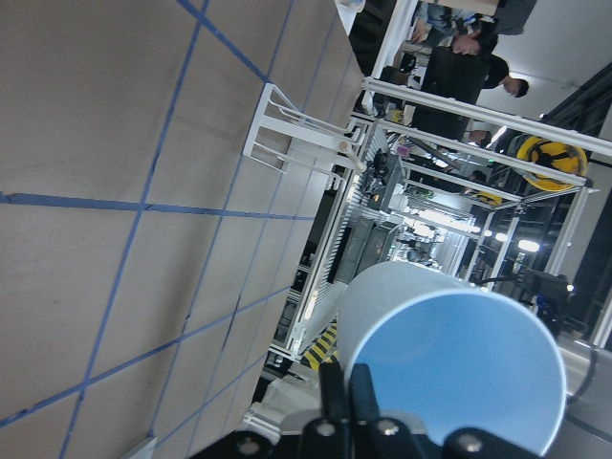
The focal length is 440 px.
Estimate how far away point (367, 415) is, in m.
0.122
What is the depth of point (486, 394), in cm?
19.7
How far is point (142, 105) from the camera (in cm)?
48.9
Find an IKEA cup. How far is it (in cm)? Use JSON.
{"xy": [457, 358], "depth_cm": 21.1}
